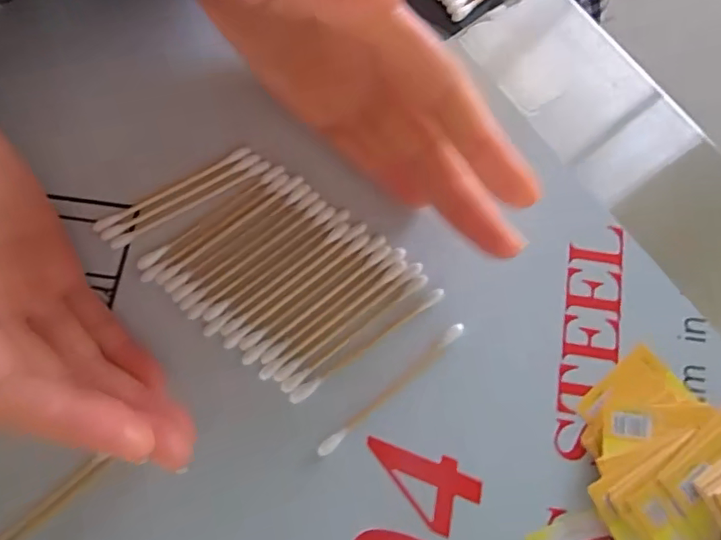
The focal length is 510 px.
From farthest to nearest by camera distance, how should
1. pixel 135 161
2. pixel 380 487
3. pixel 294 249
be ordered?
pixel 135 161 > pixel 294 249 > pixel 380 487

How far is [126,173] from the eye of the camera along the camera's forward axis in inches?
10.36

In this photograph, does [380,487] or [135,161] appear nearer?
[380,487]

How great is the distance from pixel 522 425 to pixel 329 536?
83 millimetres

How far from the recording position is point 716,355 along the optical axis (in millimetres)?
205

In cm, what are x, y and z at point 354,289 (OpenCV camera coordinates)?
(-0.3, 0.8, 20.5)

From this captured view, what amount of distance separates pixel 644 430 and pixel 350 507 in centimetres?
11.2

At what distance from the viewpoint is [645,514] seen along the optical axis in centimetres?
18.3

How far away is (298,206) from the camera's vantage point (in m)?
0.21

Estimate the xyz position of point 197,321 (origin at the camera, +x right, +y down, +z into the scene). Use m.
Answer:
(-0.064, 0.020, 0.199)

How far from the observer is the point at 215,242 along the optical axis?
208 millimetres

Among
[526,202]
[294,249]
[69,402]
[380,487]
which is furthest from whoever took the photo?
[294,249]

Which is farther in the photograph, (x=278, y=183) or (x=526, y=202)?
(x=278, y=183)

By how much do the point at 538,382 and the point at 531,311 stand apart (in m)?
0.03

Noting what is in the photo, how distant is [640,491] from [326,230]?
0.494 feet

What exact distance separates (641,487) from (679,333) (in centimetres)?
6.3

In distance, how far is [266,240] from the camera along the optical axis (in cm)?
20.9

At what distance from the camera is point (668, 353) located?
0.20 meters

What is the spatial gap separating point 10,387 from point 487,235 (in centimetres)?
15.2

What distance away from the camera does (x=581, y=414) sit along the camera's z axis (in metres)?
0.20

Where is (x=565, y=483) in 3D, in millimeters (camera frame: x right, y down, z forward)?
(76, 79, 191)

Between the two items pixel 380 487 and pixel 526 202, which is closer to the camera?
pixel 526 202

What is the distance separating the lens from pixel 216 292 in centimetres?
20.2
